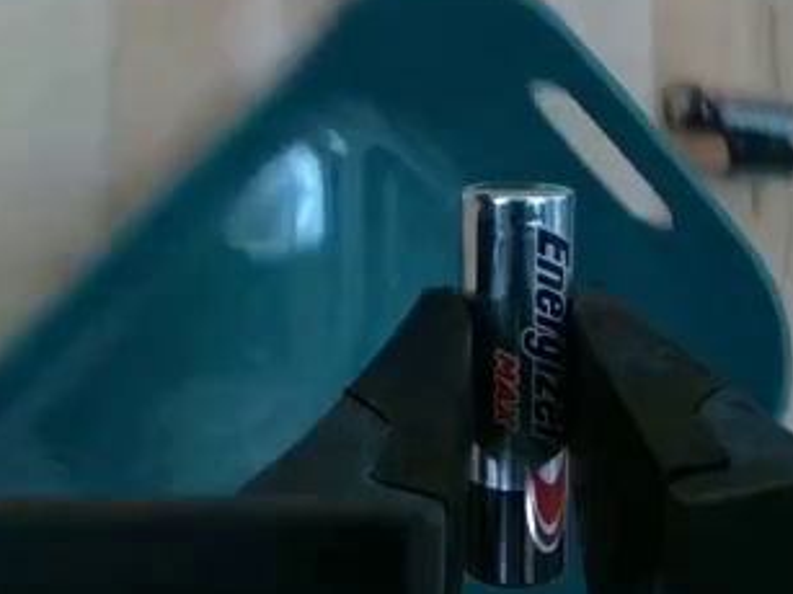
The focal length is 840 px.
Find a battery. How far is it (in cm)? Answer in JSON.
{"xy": [517, 215], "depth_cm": 10.1}
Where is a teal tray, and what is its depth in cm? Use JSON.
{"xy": [184, 362], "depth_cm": 22.4}
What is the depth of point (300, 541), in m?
0.035
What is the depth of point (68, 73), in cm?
21.8
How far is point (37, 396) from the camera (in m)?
0.208
